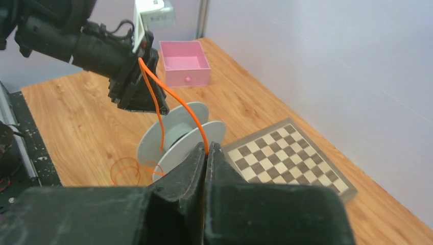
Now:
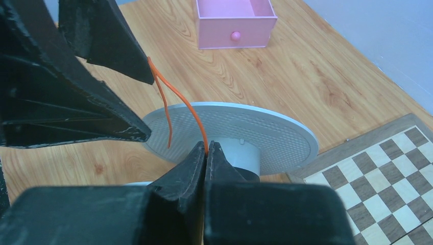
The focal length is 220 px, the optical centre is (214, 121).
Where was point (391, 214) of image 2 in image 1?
[273, 166]
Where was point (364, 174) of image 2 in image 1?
[260, 148]
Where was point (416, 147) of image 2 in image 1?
[289, 134]
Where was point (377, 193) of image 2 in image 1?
[266, 157]
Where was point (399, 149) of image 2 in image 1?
[280, 135]
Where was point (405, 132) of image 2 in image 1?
[284, 127]
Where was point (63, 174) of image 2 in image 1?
[88, 159]
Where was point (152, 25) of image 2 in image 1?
hidden
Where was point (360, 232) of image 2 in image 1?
[256, 175]
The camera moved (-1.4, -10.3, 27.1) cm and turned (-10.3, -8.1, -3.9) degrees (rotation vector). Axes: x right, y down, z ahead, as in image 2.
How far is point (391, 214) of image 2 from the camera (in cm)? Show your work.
In image 1: (273, 166)
Lens distortion: small
With the camera's turn undone = (273, 166) rotated by (10.3, 8.1, 3.9) degrees = (304, 132)
Shift in x = 304 - 391 = -87 px
Pixels from centre = 304 - 214 = 90 px
Depth = (focal length · move right - pixels from centre · move ahead) / shift = (220 · (-1.4) - 90 · 27.1) / (-87) = (-308 - 2439) / (-87) = -2747 / (-87) = 31.6 cm
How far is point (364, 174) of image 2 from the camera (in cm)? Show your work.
In image 1: (260, 148)
Lens distortion: small
With the camera's turn undone = (260, 148) rotated by (10.3, 8.1, 3.9) degrees = (293, 113)
Shift in x = 293 - 364 = -71 px
Pixels from centre = 293 - 214 = 79 px
Depth = (focal length · move right - pixels from centre · move ahead) / shift = (220 · (-1.4) - 79 · 27.1) / (-71) = (-308 - 2140.9) / (-71) = -2448.9 / (-71) = 34.5 cm
